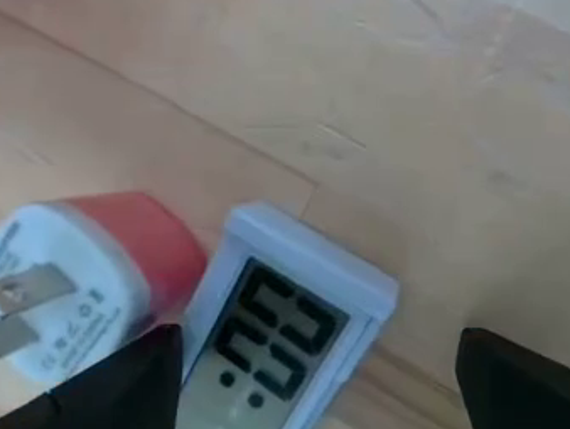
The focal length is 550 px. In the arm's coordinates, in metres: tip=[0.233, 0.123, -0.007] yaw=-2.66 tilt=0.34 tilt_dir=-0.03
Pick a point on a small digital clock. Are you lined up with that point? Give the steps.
Small digital clock: pixel (270, 379)
Going straight down, the gripper lands at: (323, 349)
Gap right in the picture ≈ -0.010 m
Gap up in the picture ≈ -0.006 m
Picture right, in the arm's axes = (cos(yaw), sin(yaw)) = (cos(-2.66), sin(-2.66)) = (-0.886, -0.463)
Picture up, in the arm's axes = (-sin(yaw), cos(yaw)) = (0.463, -0.886)
Move = gap right × picture right + gap up × picture up = -0.010 × (-0.886, -0.463) + (-0.006) × (0.463, -0.886) = (0.006, 0.010) m
New position = tip + move = (0.233, 0.123) + (0.006, 0.010) = (0.239, 0.133) m
Length of the move = √(0.006² + 0.010²) = 0.012 m
Lined up (within 0.02 m)? 0.012 < 0.02, so yes
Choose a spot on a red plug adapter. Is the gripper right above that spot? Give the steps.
Red plug adapter: pixel (69, 287)
Going straight down, the gripper lands at: (323, 349)
Gap right in the picture ≈ -0.038 m
Gap up in the picture ≈ 0.016 m
Picture right, in the arm's axes = (cos(yaw), sin(yaw)) = (cos(-2.66), sin(-2.66)) = (-0.886, -0.463)
Picture up, in the arm's axes = (-sin(yaw), cos(yaw)) = (0.463, -0.886)
Move = gap right × picture right + gap up × picture up = -0.038 × (-0.886, -0.463) + 0.016 × (0.463, -0.886) = (0.041, 0.003) m
New position = tip + move = (0.233, 0.123) + (0.041, 0.003) = (0.274, 0.126) m
Length of the move = √(0.041² + 0.003²) = 0.041 m
Lined up (within 0.02 m)? 0.041 ≥ 0.02, so no
